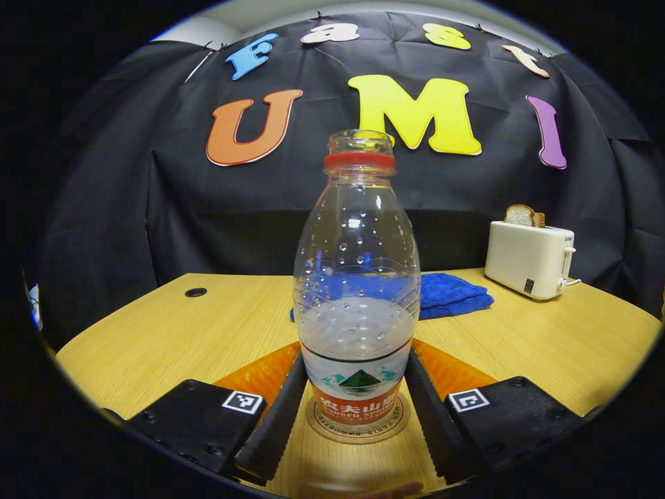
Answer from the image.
please estimate depth for pixel (217,188)
(Unit: cm) Leave out the unit. 49.8
Under 20 centimetres from the camera, pixel (323,139)? No
Can you estimate how far pixel (421,127) is from pixel (314,132), in cm? Leave out the unit. 25.0
Which is further off, pixel (314,132) or pixel (481,328)? pixel (314,132)
Please report the distance between the lens and pixel (325,147). (Unit: cm) Leave out the unit. 45.4
I need to know: is pixel (421,127) over 20 centimetres from the camera? Yes
Let me know the depth of pixel (376,282). (Unit: cm) Leave out the unit. 8.2
